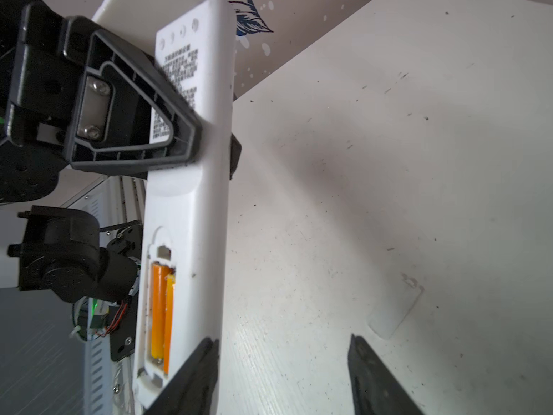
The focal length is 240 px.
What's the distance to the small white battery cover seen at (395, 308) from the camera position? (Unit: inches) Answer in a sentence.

The distance between the lens and the small white battery cover seen at (395, 308) is 9.7 inches.

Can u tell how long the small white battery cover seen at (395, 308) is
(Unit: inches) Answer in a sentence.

The longest measurement of the small white battery cover seen at (395, 308) is around 2.7 inches.

